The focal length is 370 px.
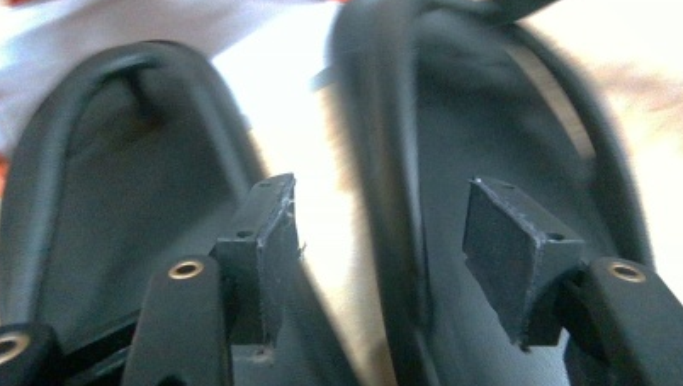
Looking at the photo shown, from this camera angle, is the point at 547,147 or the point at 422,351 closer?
the point at 422,351

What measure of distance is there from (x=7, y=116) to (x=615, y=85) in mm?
367

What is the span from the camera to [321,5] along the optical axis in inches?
10.46

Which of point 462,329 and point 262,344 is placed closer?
point 262,344

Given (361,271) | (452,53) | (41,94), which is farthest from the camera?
(41,94)

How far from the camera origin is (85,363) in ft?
0.197

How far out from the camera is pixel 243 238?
0.069 metres

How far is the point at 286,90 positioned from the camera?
0.720ft

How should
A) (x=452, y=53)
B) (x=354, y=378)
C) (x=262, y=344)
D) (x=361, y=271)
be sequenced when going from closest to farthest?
(x=262, y=344), (x=354, y=378), (x=361, y=271), (x=452, y=53)

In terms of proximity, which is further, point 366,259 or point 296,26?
point 296,26

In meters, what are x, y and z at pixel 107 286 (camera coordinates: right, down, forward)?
(-0.084, 0.034, 0.132)

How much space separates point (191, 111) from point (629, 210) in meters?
0.200

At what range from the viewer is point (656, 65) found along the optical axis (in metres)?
0.218

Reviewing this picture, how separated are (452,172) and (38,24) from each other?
0.334 m

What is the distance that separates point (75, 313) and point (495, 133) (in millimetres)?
189

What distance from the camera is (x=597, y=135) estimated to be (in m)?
0.169

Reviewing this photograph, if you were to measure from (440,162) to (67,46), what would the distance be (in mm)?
278

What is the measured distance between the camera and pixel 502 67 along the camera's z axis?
0.631 ft

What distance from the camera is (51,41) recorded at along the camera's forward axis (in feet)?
0.895

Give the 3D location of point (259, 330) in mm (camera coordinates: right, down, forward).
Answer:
(-17, 28, 75)

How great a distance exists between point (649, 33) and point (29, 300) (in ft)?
1.126

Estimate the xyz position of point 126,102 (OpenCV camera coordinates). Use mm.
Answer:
(-109, -46, 188)

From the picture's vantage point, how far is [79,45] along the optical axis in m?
0.267
